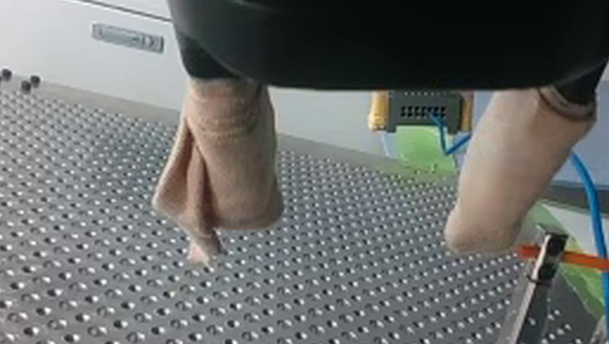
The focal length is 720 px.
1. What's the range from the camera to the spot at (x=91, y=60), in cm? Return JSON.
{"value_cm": 122.5}
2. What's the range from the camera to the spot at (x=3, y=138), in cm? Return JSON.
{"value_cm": 61.5}
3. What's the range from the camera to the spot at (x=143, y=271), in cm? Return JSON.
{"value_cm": 45.7}
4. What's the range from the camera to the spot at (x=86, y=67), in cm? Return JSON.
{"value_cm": 122.6}
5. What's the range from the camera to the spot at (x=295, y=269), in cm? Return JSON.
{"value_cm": 50.9}
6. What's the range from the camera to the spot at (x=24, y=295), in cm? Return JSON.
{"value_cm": 40.3}
